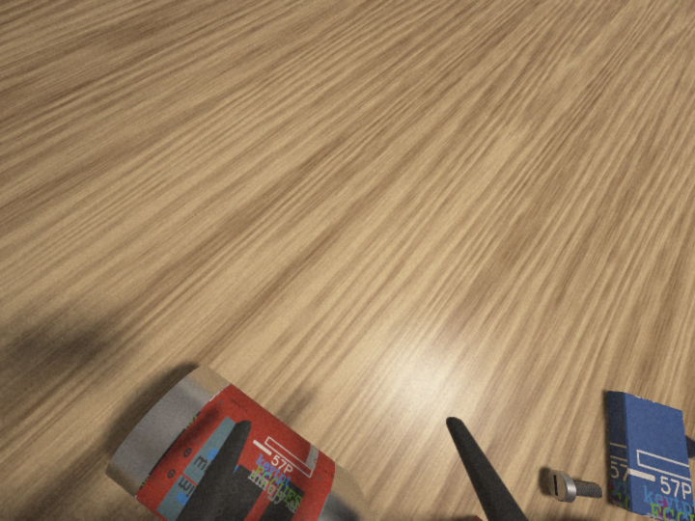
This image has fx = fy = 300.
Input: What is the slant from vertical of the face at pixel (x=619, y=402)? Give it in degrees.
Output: 2
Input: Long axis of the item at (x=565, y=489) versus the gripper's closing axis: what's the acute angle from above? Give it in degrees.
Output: 10
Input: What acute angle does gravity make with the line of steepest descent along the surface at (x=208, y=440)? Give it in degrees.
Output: 70
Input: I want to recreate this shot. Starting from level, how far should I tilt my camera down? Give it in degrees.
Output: 68
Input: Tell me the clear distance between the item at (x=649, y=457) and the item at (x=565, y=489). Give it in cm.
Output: 1.7
